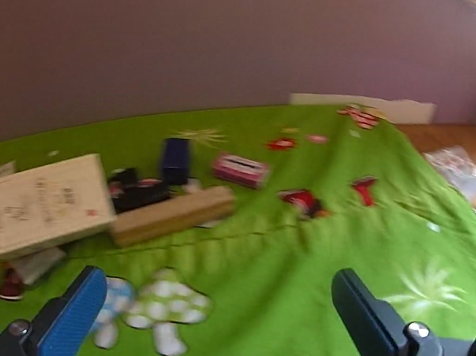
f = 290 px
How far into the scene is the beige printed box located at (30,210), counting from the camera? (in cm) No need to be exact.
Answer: 16
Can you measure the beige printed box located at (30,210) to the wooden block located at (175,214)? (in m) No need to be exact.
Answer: 0.11
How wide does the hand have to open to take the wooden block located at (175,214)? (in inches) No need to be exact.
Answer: 1
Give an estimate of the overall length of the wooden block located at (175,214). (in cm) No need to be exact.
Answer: 10
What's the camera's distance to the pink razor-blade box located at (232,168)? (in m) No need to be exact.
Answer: 0.27
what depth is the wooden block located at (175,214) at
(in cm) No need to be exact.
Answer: 22
